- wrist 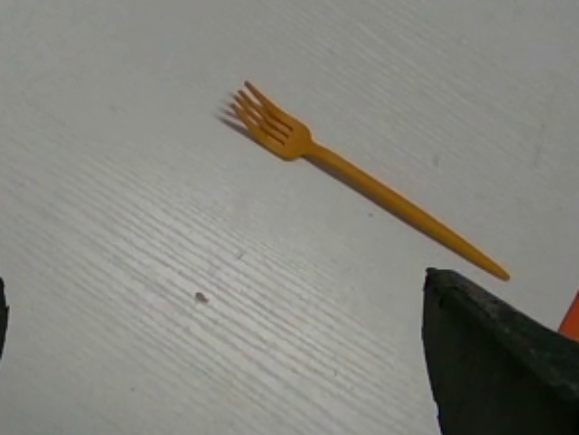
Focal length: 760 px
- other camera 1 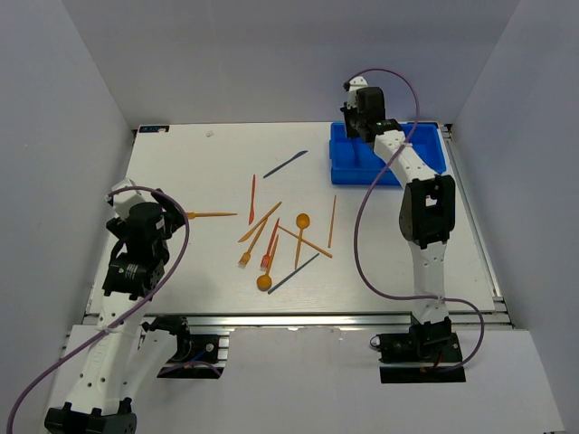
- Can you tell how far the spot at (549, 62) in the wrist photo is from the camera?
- Measured from the camera, the spot at (549, 62) in the wrist photo is 46.2 cm away.
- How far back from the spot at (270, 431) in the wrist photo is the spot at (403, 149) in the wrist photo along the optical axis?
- The extra depth of the spot at (403, 149) in the wrist photo over the spot at (270, 431) in the wrist photo is 5.6 cm.
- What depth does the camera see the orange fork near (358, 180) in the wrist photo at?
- Relative to the camera, the orange fork near (358, 180) in the wrist photo sits at a depth of 40.7 cm.
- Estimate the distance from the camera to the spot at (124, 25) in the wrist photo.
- In camera coordinates, the spot at (124, 25) in the wrist photo has a depth of 39.1 cm.
